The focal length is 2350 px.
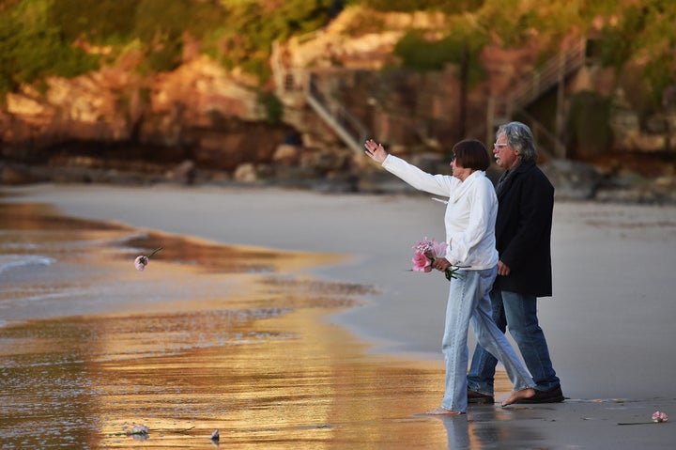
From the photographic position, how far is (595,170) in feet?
256

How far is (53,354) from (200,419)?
495cm

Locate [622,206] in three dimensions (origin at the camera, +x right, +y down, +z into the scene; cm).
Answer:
(754, -50, 6216)

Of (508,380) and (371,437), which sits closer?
(371,437)

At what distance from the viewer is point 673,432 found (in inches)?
441

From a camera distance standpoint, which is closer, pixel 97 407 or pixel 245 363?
pixel 97 407

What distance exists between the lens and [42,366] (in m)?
15.9

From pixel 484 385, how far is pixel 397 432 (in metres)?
1.88

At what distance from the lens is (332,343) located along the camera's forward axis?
18109mm

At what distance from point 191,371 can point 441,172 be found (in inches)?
2508

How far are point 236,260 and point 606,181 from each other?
44552 mm

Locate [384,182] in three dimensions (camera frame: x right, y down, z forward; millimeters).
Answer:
(1570, -1427, 79375)

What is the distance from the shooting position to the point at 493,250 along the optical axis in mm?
12547

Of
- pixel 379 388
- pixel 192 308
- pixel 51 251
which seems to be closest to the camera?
pixel 379 388

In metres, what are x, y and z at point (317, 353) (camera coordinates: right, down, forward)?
(-0.15, 0.93, 16.97)

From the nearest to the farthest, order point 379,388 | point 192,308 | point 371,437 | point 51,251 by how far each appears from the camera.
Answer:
point 371,437 < point 379,388 < point 192,308 < point 51,251

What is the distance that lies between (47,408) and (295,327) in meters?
7.16

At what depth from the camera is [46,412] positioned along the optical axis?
1267 cm

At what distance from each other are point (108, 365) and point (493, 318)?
3640 millimetres

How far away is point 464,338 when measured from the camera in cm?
1259

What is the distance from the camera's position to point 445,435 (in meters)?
11.4

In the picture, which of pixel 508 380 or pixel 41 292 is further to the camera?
pixel 41 292

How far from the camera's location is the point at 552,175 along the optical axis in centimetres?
7625
